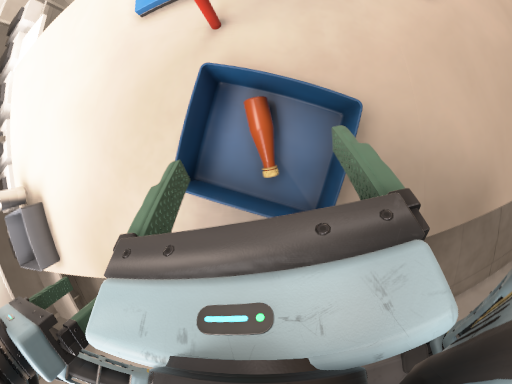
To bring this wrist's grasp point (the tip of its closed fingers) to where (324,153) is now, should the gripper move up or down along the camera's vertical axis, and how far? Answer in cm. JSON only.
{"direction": "up", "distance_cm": 3.3}

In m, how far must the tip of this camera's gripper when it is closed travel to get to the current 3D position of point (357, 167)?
0.073

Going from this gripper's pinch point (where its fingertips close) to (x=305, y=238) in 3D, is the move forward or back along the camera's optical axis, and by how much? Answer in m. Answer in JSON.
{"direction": "back", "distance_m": 0.092}

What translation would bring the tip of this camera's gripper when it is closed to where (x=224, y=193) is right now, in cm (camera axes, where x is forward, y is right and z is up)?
(16.8, -4.7, -3.0)

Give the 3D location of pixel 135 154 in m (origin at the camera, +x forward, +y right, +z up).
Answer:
(0.364, -0.233, 0.072)

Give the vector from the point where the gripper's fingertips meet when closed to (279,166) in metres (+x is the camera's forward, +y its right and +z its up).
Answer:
(0.183, 0.037, 0.013)

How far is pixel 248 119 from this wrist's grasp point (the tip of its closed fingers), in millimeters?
167

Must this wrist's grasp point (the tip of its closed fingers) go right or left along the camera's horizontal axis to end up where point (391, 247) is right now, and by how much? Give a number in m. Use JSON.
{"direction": "right", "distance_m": 0.037}

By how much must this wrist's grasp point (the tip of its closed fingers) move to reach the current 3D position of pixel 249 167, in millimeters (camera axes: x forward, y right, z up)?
(189, -10, 12)

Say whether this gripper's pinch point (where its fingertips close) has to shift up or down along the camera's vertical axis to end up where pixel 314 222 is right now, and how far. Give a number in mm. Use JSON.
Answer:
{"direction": "down", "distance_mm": 36}

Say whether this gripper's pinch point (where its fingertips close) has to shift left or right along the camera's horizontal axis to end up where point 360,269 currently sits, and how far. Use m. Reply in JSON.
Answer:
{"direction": "right", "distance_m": 0.026}

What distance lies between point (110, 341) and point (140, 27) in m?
0.525

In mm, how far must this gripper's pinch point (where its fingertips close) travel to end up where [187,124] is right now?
162

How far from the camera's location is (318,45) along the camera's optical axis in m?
0.293

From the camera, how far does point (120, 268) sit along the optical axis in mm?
64

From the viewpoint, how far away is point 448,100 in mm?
272

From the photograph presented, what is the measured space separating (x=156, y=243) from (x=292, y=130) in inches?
11.46

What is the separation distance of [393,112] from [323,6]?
234 millimetres

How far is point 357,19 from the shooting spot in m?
0.271

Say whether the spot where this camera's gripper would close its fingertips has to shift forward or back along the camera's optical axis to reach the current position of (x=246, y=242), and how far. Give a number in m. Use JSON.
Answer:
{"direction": "back", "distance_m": 0.088}
